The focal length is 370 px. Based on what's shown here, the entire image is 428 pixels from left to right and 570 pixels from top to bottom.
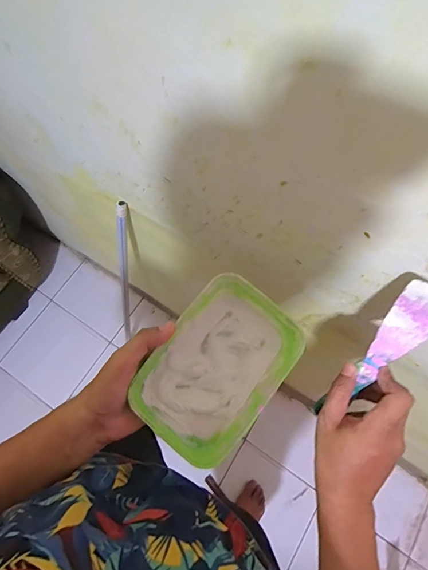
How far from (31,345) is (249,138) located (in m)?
1.348

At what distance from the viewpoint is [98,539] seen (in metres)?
0.304

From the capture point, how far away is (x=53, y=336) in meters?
1.446

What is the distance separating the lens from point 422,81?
0.708 ft

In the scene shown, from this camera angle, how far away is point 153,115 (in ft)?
1.257

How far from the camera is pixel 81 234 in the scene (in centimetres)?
112.7

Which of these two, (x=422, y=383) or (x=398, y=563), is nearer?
(x=422, y=383)

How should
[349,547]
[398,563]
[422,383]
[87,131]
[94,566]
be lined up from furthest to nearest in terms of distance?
[398,563] → [422,383] → [87,131] → [349,547] → [94,566]

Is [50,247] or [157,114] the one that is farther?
[50,247]

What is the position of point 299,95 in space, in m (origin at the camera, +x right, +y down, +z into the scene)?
(0.063, -0.140, 0.267)

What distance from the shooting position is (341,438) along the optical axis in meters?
0.387

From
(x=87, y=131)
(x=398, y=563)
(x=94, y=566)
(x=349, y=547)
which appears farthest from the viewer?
(x=398, y=563)

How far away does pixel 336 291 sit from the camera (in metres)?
0.524

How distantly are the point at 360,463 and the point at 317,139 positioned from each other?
303mm

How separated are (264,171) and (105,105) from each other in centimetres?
21.4

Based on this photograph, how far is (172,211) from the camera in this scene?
60.1 cm

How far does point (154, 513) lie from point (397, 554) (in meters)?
1.234

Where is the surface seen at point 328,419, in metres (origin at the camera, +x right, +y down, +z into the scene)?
(0.119, 0.138, 0.405)

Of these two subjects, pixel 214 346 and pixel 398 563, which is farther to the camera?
pixel 398 563

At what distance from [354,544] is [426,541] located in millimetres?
1154

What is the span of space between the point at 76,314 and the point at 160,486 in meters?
1.164

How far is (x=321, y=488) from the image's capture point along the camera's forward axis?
1.286 feet

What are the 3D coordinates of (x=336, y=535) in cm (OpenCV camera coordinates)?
(11.4, 23.5, 37.6)
